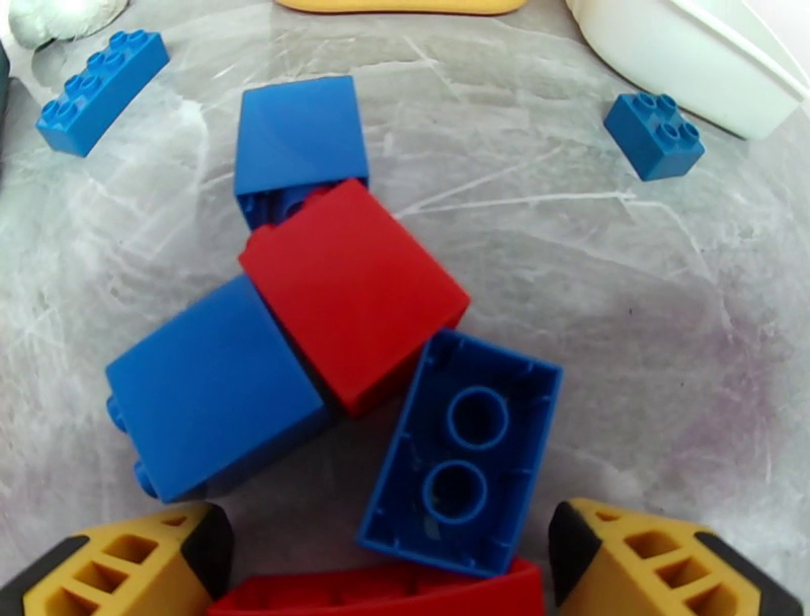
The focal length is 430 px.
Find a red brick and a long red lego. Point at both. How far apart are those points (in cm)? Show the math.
Red brick: pixel (354, 288), depth ≈ 8.3 cm
Long red lego: pixel (374, 599), depth ≈ 6.6 cm
Offset across the image ≈ 5.8 cm
Depth offset = 8.3 − 6.6 = 1.7 cm
Distance = √(offset across the image² + depth offset²) = √(5.8² + 1.7²) = 6.0 cm
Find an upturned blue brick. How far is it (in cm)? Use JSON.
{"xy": [461, 456], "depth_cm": 8.6}
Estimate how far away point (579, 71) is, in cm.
16.0
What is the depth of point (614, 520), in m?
0.07
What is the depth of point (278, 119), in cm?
9.7
